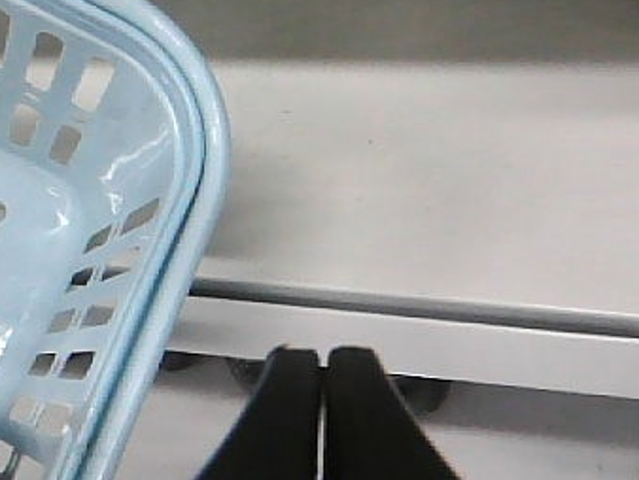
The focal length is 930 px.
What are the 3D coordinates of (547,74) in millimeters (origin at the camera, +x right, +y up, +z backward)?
(103, 75, -419)

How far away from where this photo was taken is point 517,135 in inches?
15.57

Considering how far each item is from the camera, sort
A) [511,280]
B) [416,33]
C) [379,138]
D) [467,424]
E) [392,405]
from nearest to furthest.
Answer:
[392,405], [511,280], [379,138], [416,33], [467,424]

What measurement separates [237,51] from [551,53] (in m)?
0.159

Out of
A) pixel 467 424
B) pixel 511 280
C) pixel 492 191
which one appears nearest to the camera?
pixel 511 280

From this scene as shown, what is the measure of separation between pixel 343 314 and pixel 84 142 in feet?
0.406

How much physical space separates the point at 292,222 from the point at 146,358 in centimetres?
14.5

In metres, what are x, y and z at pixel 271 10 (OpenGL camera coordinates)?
(-0.026, 0.125, -0.499)

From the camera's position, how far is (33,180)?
15.83 inches

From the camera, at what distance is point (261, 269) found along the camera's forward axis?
372 millimetres

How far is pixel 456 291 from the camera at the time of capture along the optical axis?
346 millimetres

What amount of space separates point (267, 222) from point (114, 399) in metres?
0.150

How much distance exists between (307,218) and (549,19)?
0.533 ft

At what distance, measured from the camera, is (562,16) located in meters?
0.445

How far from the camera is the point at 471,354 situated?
0.350 m

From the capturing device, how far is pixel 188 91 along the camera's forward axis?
0.269 meters

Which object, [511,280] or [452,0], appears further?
[452,0]

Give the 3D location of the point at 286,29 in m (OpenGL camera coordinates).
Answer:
(-0.017, 0.111, -0.484)

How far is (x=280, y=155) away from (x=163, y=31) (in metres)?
0.156

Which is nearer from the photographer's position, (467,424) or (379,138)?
(379,138)

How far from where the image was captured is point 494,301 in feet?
1.114

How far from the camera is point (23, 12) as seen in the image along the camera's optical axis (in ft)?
0.964
